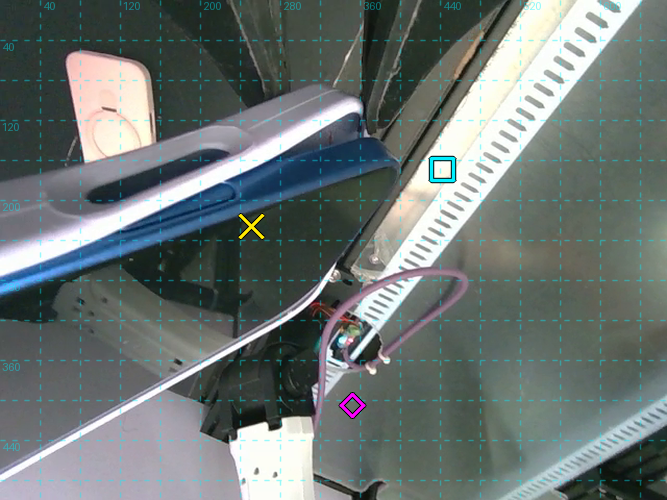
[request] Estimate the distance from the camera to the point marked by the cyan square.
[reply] 15 inches
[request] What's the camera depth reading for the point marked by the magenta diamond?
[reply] 22 inches
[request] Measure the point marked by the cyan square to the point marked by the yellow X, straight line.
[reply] 13 inches
